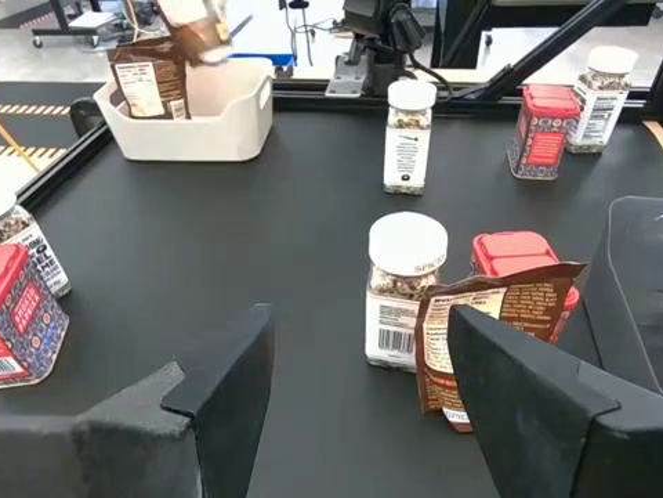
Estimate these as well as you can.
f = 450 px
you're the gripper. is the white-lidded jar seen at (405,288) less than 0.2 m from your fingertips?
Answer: Yes
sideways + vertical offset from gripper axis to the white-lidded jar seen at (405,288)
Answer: Right 0.040 m / down 0.052 m
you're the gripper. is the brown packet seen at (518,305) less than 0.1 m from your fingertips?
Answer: No
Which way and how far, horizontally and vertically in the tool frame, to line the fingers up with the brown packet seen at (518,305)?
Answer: Right 0.094 m / down 0.049 m
